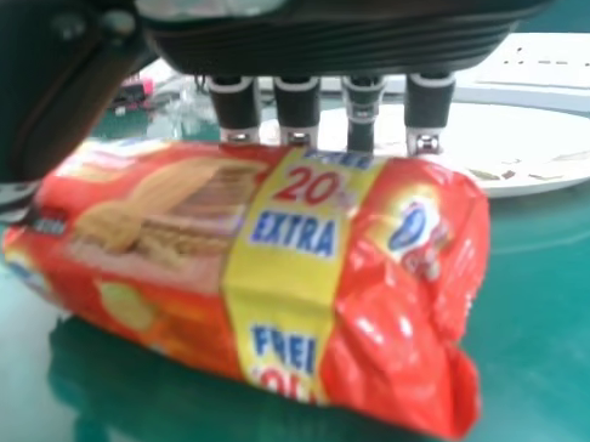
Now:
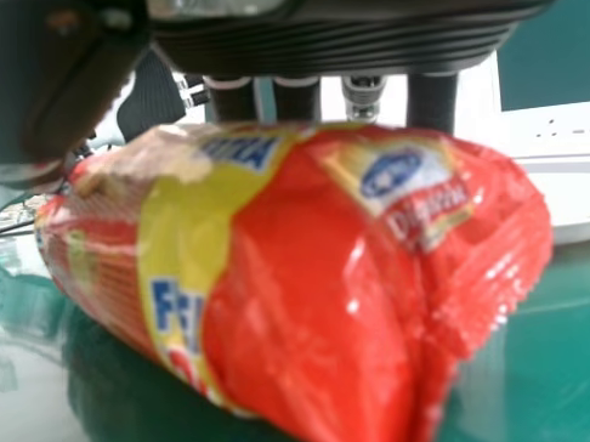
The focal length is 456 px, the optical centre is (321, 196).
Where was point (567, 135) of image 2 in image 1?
[533, 64]
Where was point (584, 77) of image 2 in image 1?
[554, 8]
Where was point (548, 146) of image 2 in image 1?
[514, 74]
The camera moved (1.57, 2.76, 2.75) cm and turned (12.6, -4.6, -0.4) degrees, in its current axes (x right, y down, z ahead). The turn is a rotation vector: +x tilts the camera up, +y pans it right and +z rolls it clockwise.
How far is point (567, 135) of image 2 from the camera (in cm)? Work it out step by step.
In image 1: (533, 64)
Lens distortion: too large to triangulate
Depth by eye ≈ 51.9 cm
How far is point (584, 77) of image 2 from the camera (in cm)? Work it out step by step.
In image 1: (554, 8)
Lens distortion: too large to triangulate
Depth by eye ≈ 56.0 cm
